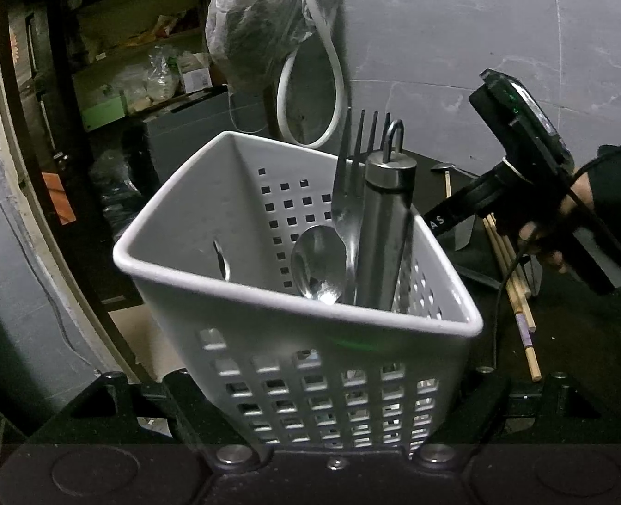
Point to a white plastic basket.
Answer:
[222, 271]

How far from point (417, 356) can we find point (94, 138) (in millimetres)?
2137

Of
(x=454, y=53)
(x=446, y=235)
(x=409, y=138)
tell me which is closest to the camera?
(x=446, y=235)

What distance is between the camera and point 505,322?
256mm

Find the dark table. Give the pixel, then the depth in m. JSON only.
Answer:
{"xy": [578, 322], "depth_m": 0.234}

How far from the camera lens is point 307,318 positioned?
72 millimetres

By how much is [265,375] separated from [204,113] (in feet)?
3.91

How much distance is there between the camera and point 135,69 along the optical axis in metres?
1.62

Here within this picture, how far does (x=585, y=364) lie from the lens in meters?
0.20

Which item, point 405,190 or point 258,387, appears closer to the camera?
point 258,387

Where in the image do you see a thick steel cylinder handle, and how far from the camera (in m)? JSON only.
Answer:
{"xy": [386, 225], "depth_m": 0.142}

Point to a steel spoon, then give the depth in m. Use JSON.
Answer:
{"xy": [319, 262], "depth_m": 0.184}

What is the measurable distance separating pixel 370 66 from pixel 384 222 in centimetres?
68.6

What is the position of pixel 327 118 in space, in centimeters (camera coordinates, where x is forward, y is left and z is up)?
(86.6, -4.0, 35.3)

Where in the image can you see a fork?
(356, 169)

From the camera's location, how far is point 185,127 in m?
1.09

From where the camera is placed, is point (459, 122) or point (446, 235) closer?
point (446, 235)

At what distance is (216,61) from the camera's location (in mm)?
668

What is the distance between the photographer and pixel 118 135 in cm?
169.9

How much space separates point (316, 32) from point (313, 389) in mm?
816

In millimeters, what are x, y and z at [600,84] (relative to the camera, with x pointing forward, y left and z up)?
(265, -338, 211)

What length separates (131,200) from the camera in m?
1.58
